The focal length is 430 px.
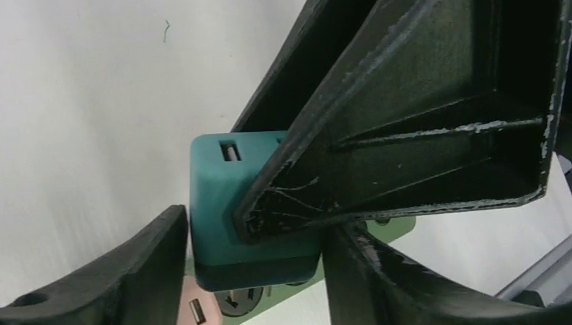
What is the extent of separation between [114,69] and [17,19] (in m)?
0.064

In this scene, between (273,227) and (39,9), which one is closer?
(273,227)

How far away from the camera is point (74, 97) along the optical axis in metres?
0.266

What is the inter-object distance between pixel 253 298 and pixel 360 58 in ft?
0.662

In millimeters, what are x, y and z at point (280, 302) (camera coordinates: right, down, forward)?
(-5, 94, 291)

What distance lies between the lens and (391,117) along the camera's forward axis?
4.34 inches

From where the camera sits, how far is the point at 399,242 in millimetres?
367

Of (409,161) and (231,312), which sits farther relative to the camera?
(231,312)

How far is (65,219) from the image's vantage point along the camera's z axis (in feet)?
0.832

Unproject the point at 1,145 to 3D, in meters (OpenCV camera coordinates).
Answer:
(-0.168, -0.010, 0.243)

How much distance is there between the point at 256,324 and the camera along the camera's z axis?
29.9 cm

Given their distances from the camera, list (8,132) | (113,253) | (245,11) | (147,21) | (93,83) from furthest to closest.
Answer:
(245,11), (147,21), (93,83), (8,132), (113,253)

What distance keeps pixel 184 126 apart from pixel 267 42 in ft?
0.322

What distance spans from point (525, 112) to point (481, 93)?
1.2 centimetres

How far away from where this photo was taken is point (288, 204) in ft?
0.379

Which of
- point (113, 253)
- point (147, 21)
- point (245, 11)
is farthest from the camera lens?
point (245, 11)

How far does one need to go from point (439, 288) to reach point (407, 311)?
18 millimetres

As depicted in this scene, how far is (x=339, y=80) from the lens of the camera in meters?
0.101

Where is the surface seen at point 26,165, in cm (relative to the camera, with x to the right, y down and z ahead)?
(-15.6, 0.2, 24.8)

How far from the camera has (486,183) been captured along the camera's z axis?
11.7cm

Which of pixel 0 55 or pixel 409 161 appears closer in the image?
pixel 409 161

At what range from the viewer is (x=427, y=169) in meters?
0.120

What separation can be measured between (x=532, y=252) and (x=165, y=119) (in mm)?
380
